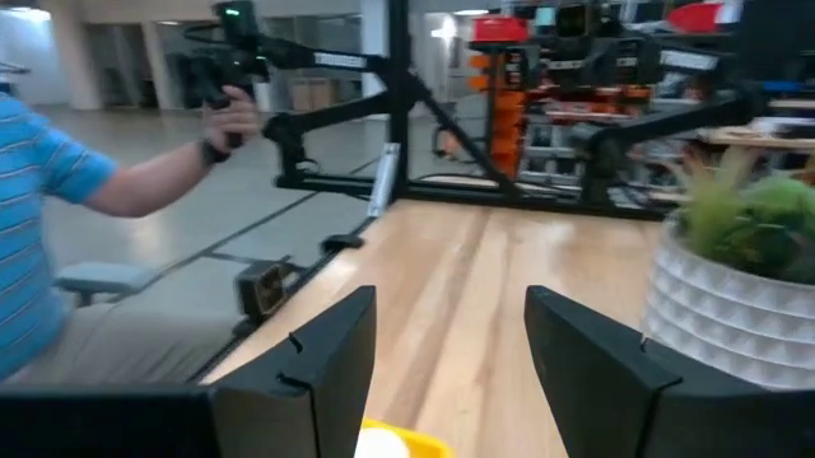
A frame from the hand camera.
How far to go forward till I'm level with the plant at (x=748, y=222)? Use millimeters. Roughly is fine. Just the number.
154
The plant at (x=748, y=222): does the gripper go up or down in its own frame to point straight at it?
down
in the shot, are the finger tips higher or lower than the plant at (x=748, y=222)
lower
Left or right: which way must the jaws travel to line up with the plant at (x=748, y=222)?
right
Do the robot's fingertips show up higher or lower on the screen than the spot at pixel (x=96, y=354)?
higher
